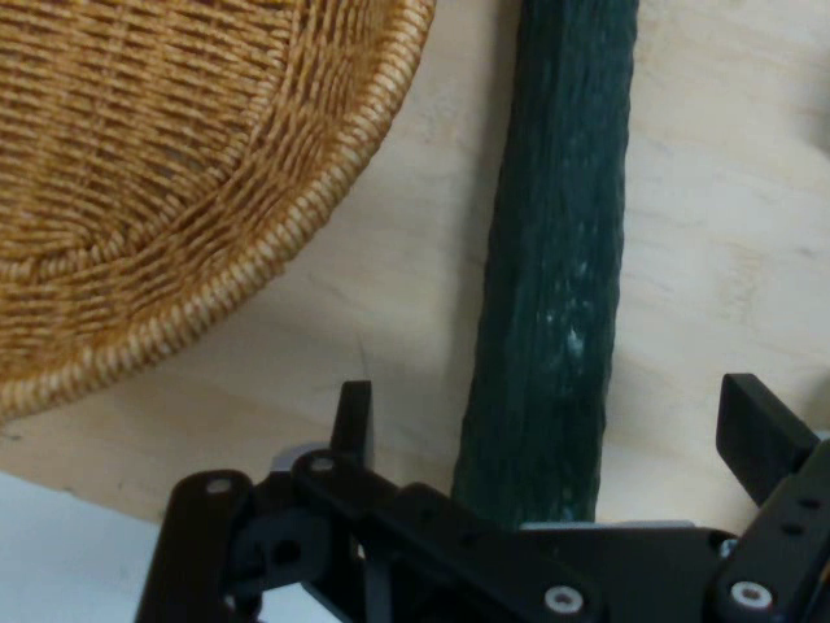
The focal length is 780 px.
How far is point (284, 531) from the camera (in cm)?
12.9
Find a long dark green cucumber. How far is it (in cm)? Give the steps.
Location: (557, 260)
Edges: (488, 251), (619, 270)
Apparent span = √((619 − 488)² + (270 − 251)²) = 132 px
Real span ≈ 3.8 cm
Depth = focal length × real span ÷ apparent span = 780 × 3.8 ÷ 132 = 22.5 cm
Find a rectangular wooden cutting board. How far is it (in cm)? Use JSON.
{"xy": [726, 221], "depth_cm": 25.7}
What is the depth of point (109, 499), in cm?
24.3
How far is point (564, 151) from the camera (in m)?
0.225
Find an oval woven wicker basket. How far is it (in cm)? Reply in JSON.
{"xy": [170, 195], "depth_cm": 24.4}
